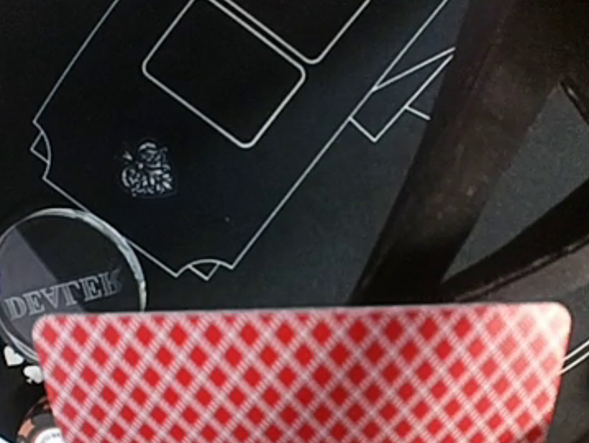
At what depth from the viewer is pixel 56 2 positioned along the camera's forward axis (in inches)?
6.55

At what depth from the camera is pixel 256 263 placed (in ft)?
0.631

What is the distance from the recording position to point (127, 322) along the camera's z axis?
0.059 metres

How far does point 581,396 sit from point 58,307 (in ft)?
0.725

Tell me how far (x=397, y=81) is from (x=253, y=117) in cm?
5.0

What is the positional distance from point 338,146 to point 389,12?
1.94 inches

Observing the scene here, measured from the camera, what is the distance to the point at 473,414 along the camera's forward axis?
0.062 metres

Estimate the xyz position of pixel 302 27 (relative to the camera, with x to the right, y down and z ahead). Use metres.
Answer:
(0.003, -0.064, 0.175)

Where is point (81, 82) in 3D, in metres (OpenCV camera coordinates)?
(-0.071, -0.047, 0.173)

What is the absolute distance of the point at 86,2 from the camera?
167mm

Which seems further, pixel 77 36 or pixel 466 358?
pixel 77 36

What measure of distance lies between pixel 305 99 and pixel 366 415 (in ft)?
0.442

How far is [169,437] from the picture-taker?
0.063 meters

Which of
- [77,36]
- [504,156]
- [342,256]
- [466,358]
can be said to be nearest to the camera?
[466,358]

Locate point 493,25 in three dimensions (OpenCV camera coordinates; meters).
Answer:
(0.028, -0.029, 0.073)

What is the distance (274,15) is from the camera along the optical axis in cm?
17.4

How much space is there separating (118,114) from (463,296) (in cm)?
12.9

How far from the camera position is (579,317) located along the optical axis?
0.680ft

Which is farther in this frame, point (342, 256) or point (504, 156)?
point (342, 256)

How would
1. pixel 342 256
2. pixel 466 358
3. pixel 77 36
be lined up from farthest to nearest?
pixel 342 256, pixel 77 36, pixel 466 358

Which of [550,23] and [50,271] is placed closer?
[550,23]

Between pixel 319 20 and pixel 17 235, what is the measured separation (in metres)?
0.126

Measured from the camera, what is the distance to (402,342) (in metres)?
0.059
